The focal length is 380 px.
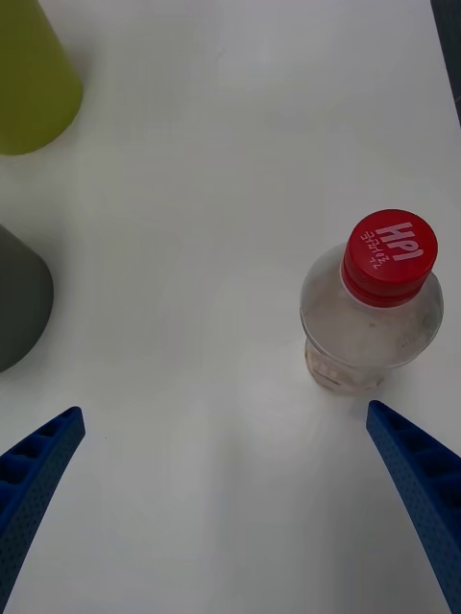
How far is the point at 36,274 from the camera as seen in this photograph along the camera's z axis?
1.291 feet

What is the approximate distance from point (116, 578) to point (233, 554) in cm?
10.4

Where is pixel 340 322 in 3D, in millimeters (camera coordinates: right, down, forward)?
(49, 6, 168)

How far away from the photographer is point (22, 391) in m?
0.386

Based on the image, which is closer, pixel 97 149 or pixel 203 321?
pixel 203 321

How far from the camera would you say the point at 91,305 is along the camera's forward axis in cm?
39.8

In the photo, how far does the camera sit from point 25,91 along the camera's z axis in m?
0.419

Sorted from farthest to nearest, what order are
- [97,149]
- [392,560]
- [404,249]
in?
[97,149], [392,560], [404,249]

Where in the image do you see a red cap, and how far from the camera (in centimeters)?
(391, 256), 12.8 centimeters

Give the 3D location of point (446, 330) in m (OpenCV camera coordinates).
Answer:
(0.183, 0.018, 0.317)

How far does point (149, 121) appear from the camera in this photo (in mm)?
457

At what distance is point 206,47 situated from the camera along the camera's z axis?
1.552ft

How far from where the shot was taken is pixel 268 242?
0.375 metres

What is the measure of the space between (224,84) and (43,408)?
0.416 m

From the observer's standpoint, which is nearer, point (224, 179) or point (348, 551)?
point (348, 551)

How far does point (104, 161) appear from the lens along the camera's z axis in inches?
17.84

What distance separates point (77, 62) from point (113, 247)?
30.3cm

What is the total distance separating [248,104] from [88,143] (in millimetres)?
202
